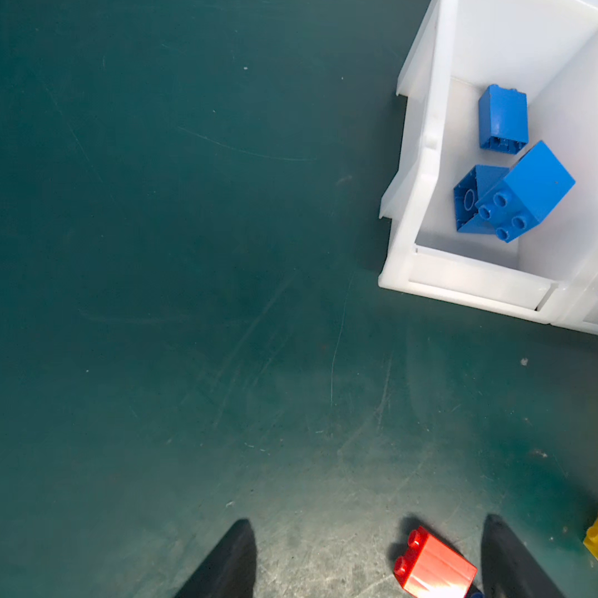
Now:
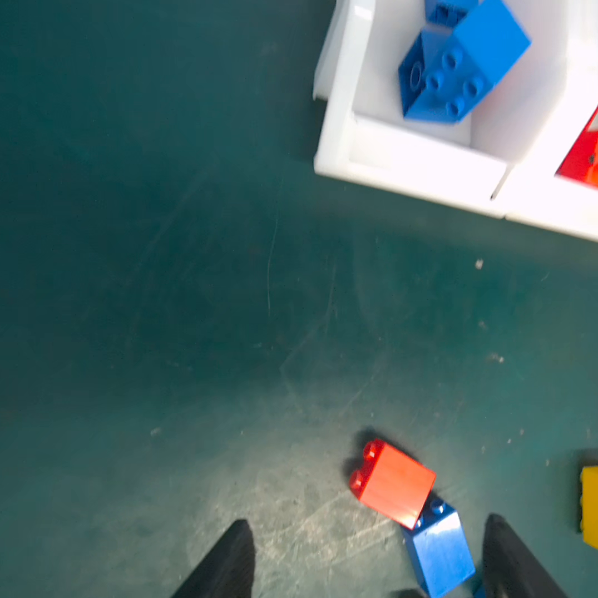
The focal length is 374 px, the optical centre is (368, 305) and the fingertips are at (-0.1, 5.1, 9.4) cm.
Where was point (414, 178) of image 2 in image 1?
[465, 293]
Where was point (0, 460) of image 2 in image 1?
[107, 520]
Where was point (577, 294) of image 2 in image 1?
out of view
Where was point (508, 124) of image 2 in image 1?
[554, 246]
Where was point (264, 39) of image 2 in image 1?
[341, 170]
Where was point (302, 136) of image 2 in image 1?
[367, 249]
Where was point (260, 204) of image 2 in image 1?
[330, 308]
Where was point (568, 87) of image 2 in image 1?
out of view
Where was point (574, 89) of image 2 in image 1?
out of view
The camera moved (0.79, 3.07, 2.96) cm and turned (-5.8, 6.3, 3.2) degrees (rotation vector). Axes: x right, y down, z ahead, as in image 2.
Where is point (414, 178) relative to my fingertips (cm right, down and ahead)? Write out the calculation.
Match in image 1: (465, 293)
Lens distortion: small, but non-square pixels can throw off triangulation
Depth by eye ≈ 20.1 cm
Right of the camera ≈ 2.4 cm
Down from the camera ≈ -6.4 cm
From the fingertips = (right, down, depth) - fingertips = (2.4, -6.4, 20.1) - (-0.1, 5.1, 9.4) = (2.5, -11.5, 10.7) cm
Between the fingers? no
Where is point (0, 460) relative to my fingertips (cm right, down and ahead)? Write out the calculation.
Match in image 1: (107, 520)
Lens distortion: small
Corrected for the turn = (107, 520) rotated by (5.8, -6.3, -3.2) degrees = (70, 503)
Parallax in x = 70 - 0 = 70 px
Pixels from centre = 70 - 368 = -298 px
Depth = (focal length * move right - pixels from centre * move ahead) / parallax = (374 * 0.79 - (-298) * 2.96) / 70 = (295.46 - (-882.08)) / 70 = 1177.54 / 70 = 16.8 cm
Right of the camera ≈ -16.6 cm
Down from the camera ≈ 6.5 cm
From the fingertips = (right, down, depth) - fingertips = (-16.6, 6.5, 16.8) - (-0.1, 5.1, 9.4) = (-16.5, 1.4, 7.4) cm
Between the fingers? no
